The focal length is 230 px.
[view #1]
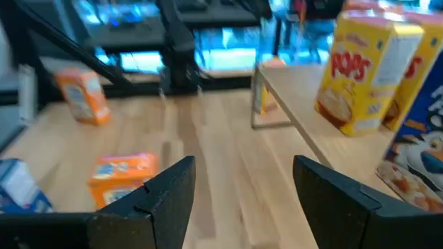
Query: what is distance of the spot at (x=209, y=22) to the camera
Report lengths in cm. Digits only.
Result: 95.9
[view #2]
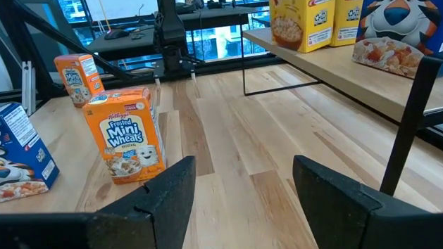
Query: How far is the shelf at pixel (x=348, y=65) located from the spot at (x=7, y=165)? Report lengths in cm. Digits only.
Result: 41.4
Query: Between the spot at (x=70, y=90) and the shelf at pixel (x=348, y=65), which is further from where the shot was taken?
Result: spot at (x=70, y=90)
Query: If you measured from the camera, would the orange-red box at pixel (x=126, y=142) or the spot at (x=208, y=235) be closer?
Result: spot at (x=208, y=235)
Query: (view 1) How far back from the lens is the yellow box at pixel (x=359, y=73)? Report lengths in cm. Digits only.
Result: 23.9
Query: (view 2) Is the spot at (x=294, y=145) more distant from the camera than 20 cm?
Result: Yes.
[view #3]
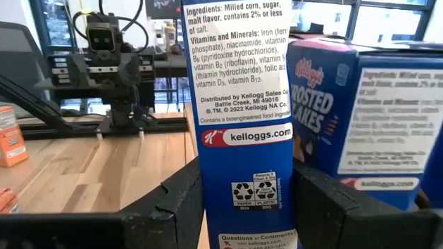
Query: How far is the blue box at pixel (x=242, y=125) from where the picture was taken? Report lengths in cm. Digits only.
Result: 8.2
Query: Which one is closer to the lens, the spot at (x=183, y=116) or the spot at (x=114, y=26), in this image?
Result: spot at (x=114, y=26)
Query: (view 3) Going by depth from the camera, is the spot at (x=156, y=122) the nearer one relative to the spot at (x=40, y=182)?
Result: No.
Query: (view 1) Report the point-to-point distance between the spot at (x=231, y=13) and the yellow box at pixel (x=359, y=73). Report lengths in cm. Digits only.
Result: 94.8
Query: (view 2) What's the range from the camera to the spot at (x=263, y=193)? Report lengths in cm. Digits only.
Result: 28.3
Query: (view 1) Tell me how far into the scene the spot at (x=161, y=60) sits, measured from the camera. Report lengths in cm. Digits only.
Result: 65.2
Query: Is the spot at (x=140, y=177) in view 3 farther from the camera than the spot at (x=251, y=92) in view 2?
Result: No.
